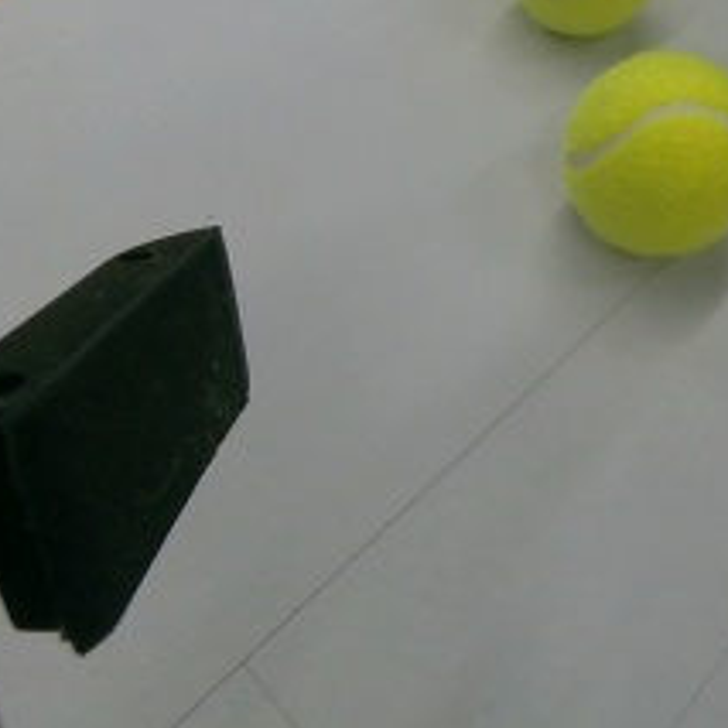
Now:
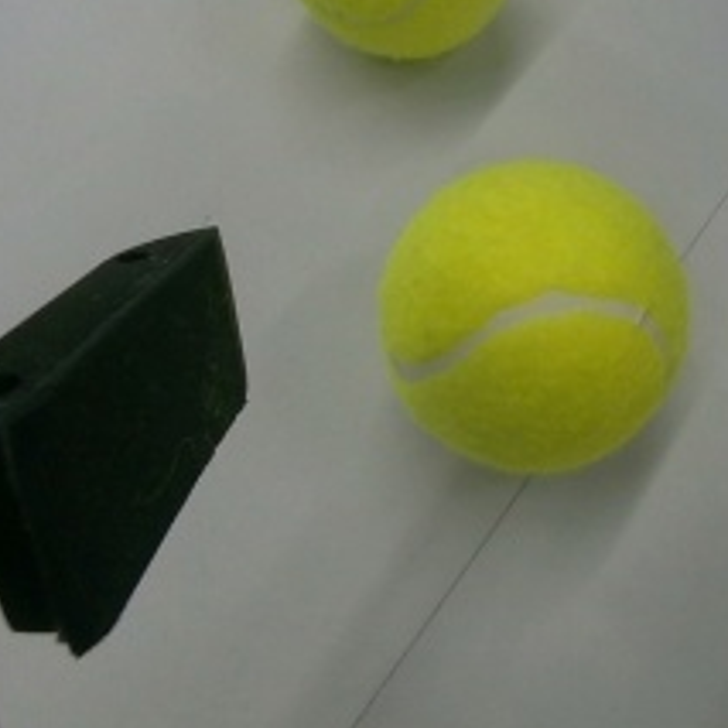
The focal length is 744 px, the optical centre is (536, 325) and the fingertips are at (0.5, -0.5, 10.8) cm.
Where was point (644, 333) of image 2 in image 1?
out of view
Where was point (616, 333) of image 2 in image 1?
[721, 132]
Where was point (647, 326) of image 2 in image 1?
out of view
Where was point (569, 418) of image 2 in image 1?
[686, 182]
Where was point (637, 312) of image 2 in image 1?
out of view
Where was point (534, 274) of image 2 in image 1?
[673, 88]
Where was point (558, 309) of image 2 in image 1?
[685, 110]
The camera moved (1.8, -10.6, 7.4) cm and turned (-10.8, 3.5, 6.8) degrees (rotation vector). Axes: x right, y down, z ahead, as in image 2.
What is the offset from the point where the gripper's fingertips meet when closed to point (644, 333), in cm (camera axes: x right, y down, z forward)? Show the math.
Same point in image 1: out of view, so can't triangulate
Estimated depth ≈ 13.9 cm
Right of the camera = (x - centre x) * depth / focal length = (644 - 536) * 13.9 / 744 = 2.0 cm
Down from the camera = (y - centre y) * depth / focal length = (333 - 325) * 13.9 / 744 = 0.1 cm
From the fingertips = (right, down, depth) - fingertips = (2.0, 0.1, 13.9) - (0.5, -0.5, 10.8) = (1.5, 0.6, 3.1) cm
Between the fingers? no
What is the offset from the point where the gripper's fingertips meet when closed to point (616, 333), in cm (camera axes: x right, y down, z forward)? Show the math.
Same point in image 1: (721, 132)
Lens distortion: small
Without the rotation = (721, 132) rotated by (10.8, -3.5, -6.8) degrees = (651, -43)
Disparity in y = -43 - 333 = -376 px
Pixels from centre = -43 - 325 = -368 px
Depth = (focal length * move down - pixels from centre * move ahead) / disparity = (744 * (-10.6) - (-368) * 7.4) / (-376) = (-7886.4 - (-2723.2)) / (-376) = -5163.2 / (-376) = 13.7 cm
Right of the camera = (x - centre x) * depth / focal length = (616 - 536) * 13.7 / 744 = 1.5 cm
Down from the camera = (y - centre y) * depth / focal length = (333 - 325) * 13.7 / 744 = 0.1 cm
From the fingertips = (right, down, depth) - fingertips = (1.5, 0.1, 13.7) - (0.5, -0.5, 10.8) = (1.0, 0.6, 2.9) cm
Between the fingers? no
